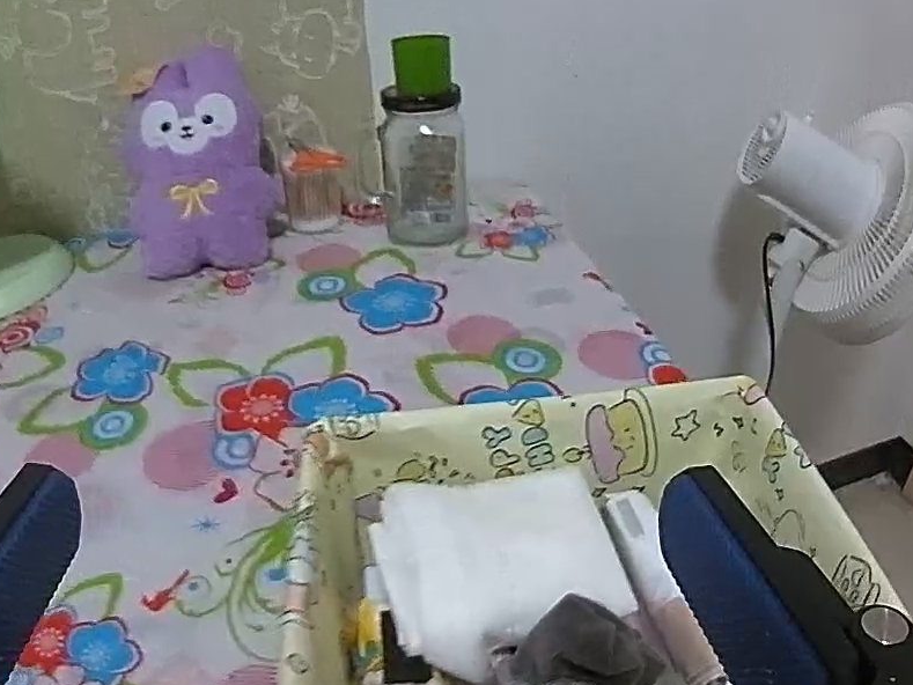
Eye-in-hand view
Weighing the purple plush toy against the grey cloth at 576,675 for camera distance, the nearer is the grey cloth.
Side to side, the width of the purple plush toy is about 12.5 centimeters.
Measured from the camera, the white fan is 62.6 centimeters away.
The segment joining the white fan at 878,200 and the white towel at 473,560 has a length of 67.4 centimeters.
